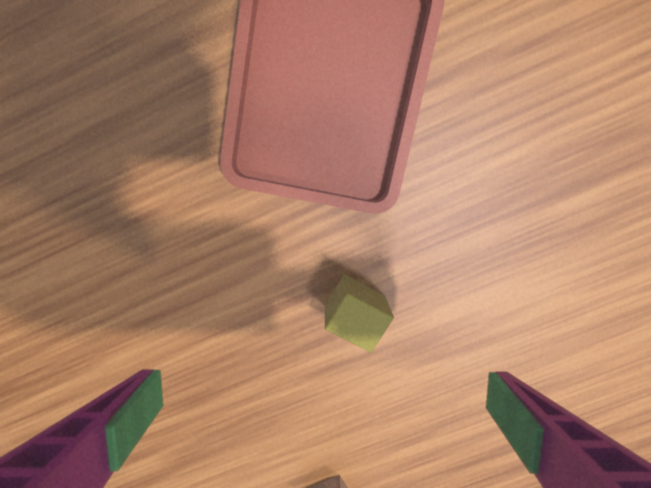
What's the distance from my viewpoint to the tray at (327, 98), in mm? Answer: 180 millimeters
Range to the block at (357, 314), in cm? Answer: 17.8 centimeters
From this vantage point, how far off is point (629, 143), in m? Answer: 0.187 meters
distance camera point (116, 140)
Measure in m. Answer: 0.187 meters
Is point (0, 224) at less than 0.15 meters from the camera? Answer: no
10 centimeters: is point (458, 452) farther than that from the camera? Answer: yes
